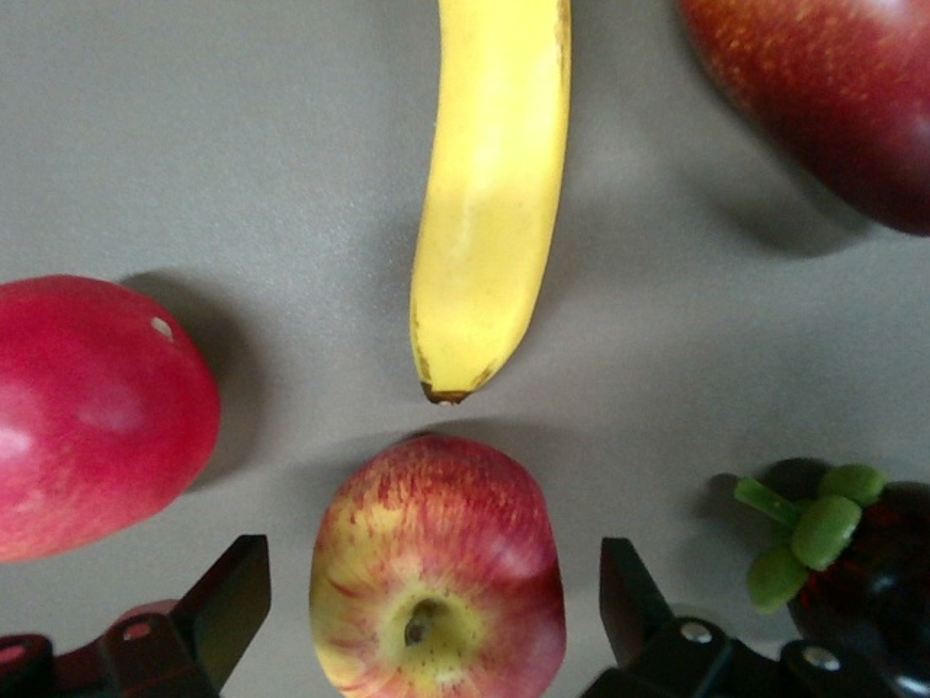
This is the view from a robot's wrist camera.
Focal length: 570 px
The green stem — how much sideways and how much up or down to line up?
right by 109 millimeters, then up by 14 millimeters
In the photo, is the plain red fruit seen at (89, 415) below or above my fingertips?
above
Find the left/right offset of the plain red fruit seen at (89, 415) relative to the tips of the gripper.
left by 78 millimeters
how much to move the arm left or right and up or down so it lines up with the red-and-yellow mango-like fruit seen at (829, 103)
right by 93 millimeters, then up by 123 millimeters
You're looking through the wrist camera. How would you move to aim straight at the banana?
right by 14 millimeters, then up by 102 millimeters
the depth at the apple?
134 millimeters
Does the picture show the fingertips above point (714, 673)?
yes
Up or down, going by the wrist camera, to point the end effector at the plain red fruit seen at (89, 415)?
up
